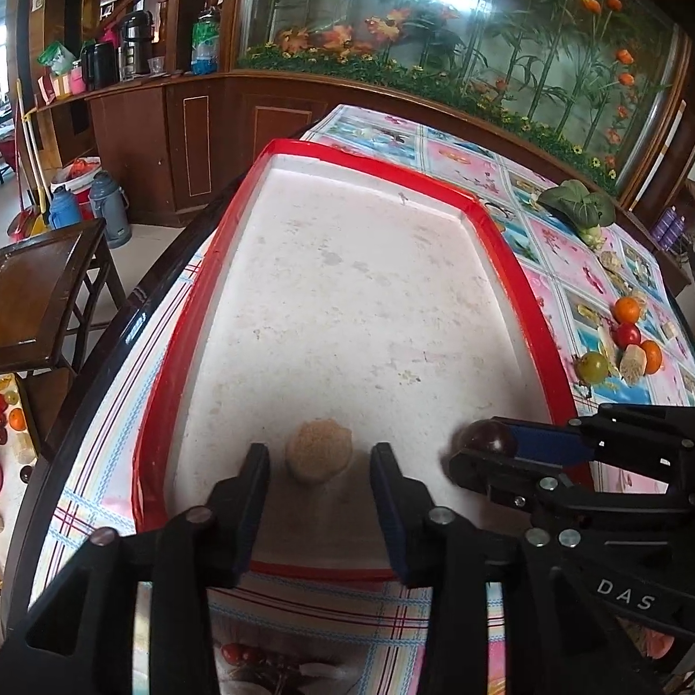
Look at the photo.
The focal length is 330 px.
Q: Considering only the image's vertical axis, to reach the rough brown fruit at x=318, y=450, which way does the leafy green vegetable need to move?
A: down
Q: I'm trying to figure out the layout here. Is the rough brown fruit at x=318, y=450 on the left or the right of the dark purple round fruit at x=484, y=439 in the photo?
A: left
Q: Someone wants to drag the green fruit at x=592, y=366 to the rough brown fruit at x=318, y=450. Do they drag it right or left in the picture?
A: left
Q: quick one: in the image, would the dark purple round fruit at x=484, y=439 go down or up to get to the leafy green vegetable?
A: up
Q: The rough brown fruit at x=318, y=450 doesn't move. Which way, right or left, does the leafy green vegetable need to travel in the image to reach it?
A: left
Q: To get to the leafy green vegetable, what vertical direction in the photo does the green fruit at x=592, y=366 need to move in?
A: up
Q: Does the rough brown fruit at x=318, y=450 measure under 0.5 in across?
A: no
